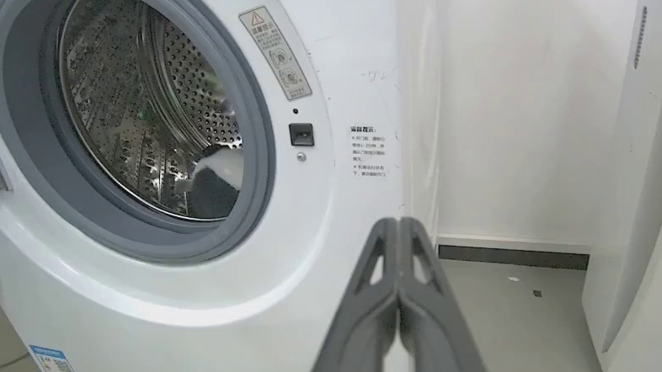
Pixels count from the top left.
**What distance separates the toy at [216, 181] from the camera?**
roughly 679 millimeters

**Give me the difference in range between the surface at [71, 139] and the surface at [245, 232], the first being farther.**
roughly 120 millimeters

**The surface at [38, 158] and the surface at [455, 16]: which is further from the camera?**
the surface at [455, 16]

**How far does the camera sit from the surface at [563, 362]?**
roughly 667 millimeters

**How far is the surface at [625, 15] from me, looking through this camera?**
roughly 664 millimeters

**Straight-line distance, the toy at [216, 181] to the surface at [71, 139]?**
roughly 191 millimeters

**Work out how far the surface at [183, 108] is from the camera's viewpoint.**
roughly 717 millimeters

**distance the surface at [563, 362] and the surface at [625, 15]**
roughly 622 millimeters

